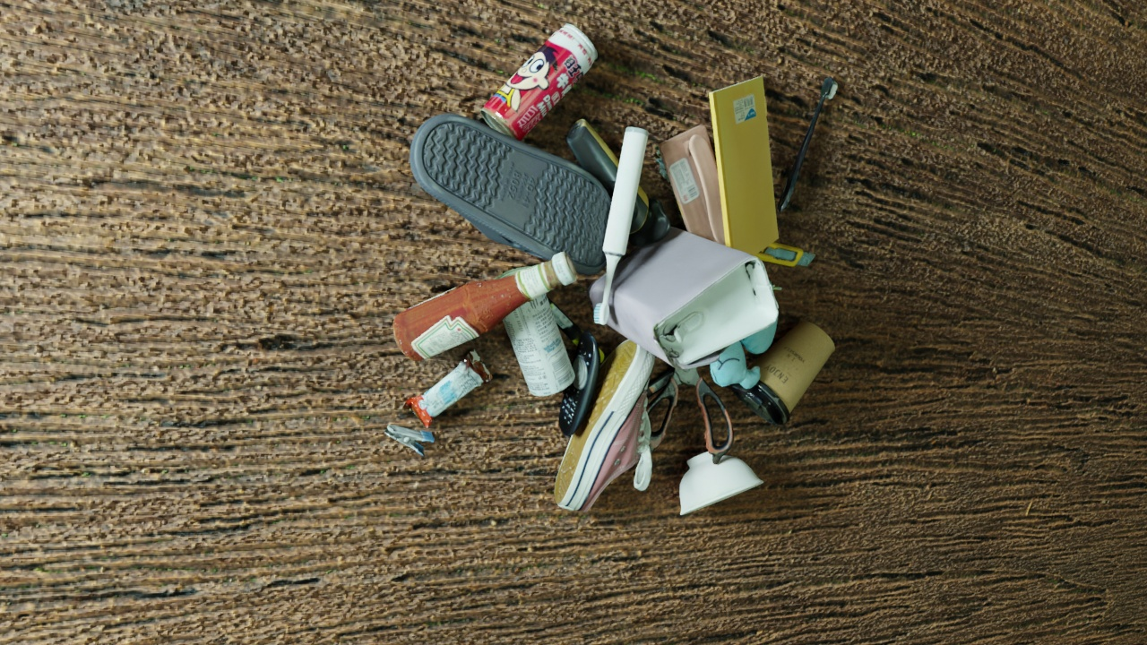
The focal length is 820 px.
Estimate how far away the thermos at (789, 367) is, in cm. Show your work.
Edge pixels: (826, 333), (753, 411)
True size parallel to the image plane ≈ 14.3 cm
Apparent size = sqrt((826 - 753)^2 + (411 - 333)^2) = 107 px
Depth = focal length * true size / apparent size = 820 * 14.3 / 107 = 109.6 cm
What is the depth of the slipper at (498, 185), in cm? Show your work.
Edge pixels: (410, 148), (604, 233)
True size parallel to the image plane ≈ 22.9 cm
Apparent size = sqrt((604 - 410)^2 + (233 - 148)^2) = 212 px
Depth = focal length * true size / apparent size = 820 * 22.9 / 212 = 88.6 cm
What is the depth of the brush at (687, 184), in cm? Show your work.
Edge pixels: (692, 127), (722, 243)
True size parallel to the image plane ≈ 14.3 cm
Apparent size = sqrt((722 - 692)^2 + (243 - 127)^2) = 120 px
Depth = focal length * true size / apparent size = 820 * 14.3 / 120 = 97.7 cm
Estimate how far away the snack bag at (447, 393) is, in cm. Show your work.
Edge pixels: (416, 415), (483, 363)
True size parallel to the image plane ≈ 9.8 cm
Apparent size = sqrt((483 - 416)^2 + (415 - 363)^2) = 85 px
Depth = focal length * true size / apparent size = 820 * 9.8 / 85 = 94.5 cm
